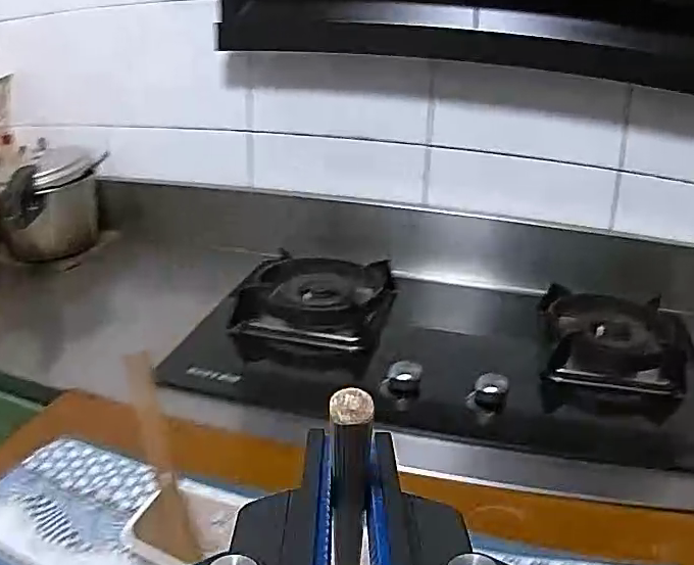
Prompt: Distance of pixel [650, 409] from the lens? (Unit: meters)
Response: about 0.736 meters

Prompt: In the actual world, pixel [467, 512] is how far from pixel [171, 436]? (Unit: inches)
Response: about 12.8 inches

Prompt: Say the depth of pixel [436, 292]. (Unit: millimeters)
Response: about 1041 millimeters

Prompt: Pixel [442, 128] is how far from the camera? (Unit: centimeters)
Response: about 103.1 centimeters

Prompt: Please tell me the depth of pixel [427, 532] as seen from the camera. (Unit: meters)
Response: about 0.092 meters

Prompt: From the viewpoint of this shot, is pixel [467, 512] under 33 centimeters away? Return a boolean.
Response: false

